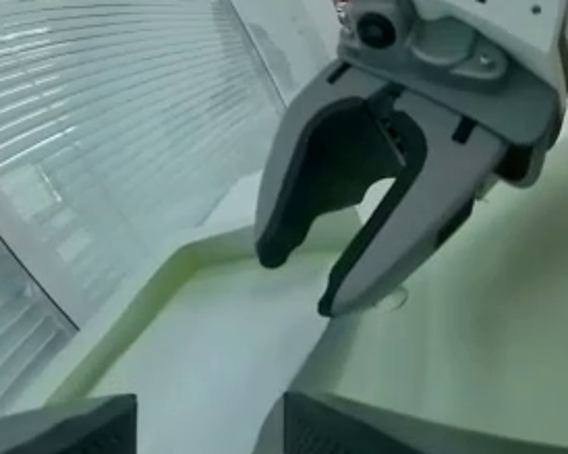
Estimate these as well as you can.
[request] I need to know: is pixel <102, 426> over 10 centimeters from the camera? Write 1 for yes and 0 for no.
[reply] 0
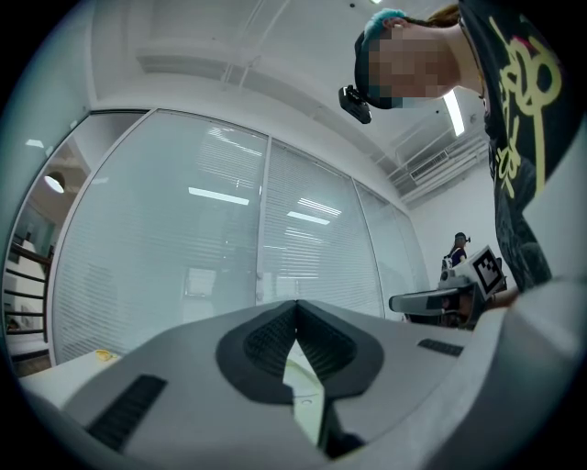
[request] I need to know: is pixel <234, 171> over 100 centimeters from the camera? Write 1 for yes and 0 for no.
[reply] 0
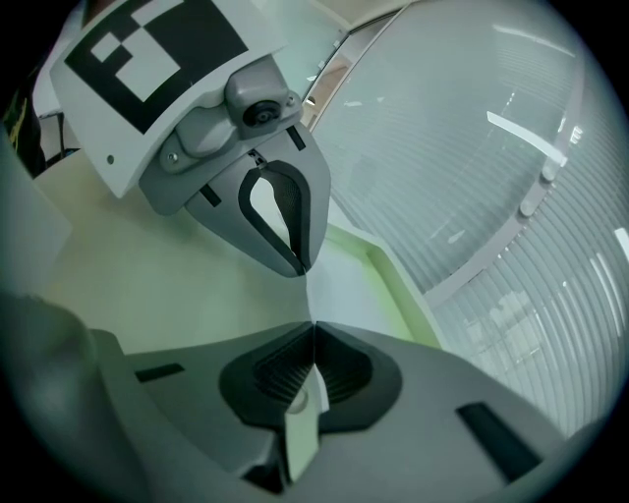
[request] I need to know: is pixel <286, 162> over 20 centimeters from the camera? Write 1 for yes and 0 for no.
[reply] 0
